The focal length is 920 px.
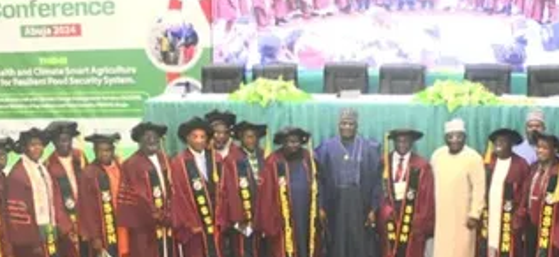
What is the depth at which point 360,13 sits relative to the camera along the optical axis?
9825 millimetres

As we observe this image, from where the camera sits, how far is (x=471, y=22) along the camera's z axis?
967cm

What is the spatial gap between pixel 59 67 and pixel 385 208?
188 inches

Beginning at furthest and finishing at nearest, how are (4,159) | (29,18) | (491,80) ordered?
1. (29,18)
2. (491,80)
3. (4,159)

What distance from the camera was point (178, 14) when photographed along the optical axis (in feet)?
31.9

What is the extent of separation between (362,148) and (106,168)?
73.4 inches

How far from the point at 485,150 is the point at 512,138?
1.08 feet

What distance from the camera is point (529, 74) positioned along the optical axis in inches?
332

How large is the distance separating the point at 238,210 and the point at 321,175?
2.20 feet

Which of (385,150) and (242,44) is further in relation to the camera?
(242,44)

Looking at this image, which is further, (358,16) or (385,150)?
(358,16)

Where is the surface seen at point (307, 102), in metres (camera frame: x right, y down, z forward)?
(0.22, -0.20, 7.22)

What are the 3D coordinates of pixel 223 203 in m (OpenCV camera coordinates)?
(-0.41, 0.55, 6.81)

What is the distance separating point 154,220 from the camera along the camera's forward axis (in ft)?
22.0

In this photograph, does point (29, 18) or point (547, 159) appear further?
point (29, 18)

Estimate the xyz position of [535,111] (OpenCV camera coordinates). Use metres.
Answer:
(1.92, -0.13, 6.80)

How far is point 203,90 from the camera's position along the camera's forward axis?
8548 millimetres

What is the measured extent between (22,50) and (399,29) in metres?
4.09

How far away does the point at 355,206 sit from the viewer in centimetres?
685

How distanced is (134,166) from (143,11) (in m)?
3.47

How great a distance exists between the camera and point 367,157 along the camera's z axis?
269 inches

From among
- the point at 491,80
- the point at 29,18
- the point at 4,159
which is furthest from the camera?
the point at 29,18

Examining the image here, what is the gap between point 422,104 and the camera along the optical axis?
7041 mm
